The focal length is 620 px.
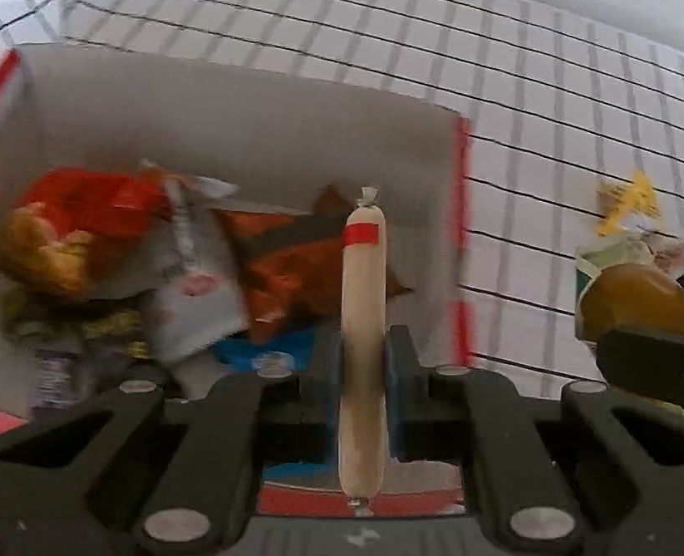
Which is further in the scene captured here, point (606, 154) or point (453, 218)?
point (606, 154)

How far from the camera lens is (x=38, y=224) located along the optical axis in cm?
30.3

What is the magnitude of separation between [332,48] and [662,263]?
32.8 cm

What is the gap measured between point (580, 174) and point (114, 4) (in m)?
0.448

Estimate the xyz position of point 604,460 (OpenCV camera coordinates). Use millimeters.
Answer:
(35, 26, 77)

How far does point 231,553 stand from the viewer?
0.196 ft

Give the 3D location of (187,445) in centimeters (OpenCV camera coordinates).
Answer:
(-2.1, 2.3, 8.1)

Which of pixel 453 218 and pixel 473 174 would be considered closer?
pixel 453 218

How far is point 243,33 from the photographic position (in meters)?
0.514

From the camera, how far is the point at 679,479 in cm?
6.7

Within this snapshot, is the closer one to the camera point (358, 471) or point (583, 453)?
point (583, 453)

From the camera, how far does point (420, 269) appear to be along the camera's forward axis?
39.2cm

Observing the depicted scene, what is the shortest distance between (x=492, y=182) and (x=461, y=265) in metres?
0.187

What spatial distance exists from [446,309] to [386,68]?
29.5cm

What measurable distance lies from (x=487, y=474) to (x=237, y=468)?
31 millimetres

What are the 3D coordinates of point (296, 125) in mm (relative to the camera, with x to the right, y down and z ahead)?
(-27, -89, 357)

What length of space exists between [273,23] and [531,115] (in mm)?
245

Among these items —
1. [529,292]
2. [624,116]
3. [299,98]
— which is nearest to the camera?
[299,98]

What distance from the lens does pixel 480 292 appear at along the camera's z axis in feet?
1.327

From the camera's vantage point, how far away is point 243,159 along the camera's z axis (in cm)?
38.3

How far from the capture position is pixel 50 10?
47.9 centimetres

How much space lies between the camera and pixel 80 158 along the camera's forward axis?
394 millimetres

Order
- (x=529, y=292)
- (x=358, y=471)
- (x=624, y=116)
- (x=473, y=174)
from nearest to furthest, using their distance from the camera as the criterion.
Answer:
(x=358, y=471) → (x=529, y=292) → (x=473, y=174) → (x=624, y=116)
